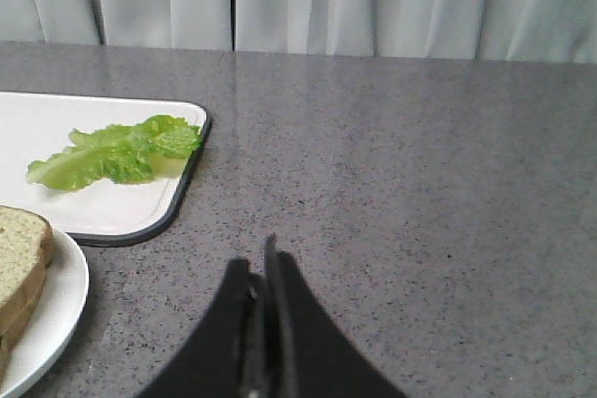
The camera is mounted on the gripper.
Question: If the gripper must move toward the lettuce, should it shift left or right in this view?
Answer: left

Question: If the gripper pushed the lettuce sideways away from itself, which way would the lettuce slide, right or left, from the camera's view?
Answer: left

